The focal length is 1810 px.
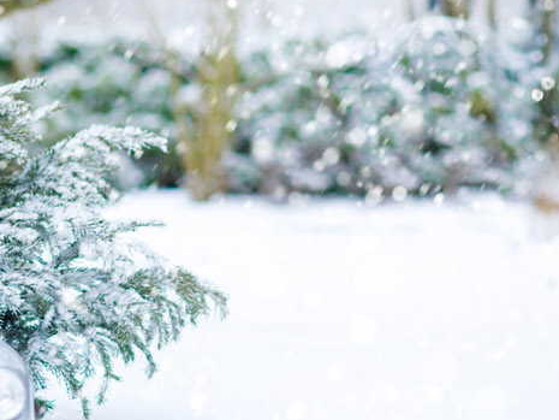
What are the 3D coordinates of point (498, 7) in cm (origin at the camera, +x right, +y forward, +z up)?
(230, 1893, 212)

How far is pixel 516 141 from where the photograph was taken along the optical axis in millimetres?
15787

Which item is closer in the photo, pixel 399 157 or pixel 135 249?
pixel 135 249

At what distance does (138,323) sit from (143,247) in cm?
27

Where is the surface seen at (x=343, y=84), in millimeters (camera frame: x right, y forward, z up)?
(580, 16411, 1132)

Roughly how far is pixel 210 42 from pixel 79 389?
37.3 ft

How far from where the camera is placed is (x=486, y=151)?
16.3 metres

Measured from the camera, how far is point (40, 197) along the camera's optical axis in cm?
564

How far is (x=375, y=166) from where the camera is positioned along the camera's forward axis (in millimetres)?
16586

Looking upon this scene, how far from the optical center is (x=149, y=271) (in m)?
5.65

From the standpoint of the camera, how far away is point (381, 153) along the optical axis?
16.4 metres

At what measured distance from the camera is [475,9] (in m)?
18.5

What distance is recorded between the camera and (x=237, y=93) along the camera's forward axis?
54.7 feet

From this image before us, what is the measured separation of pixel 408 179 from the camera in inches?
651

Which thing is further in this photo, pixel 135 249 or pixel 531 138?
pixel 531 138

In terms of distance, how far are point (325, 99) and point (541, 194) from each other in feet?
11.2

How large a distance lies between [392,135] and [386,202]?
658 mm

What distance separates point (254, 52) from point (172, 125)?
1.05 m

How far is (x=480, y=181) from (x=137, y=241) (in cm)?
1117

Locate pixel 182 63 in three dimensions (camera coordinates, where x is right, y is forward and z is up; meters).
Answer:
(-0.90, 16.87, 1.36)
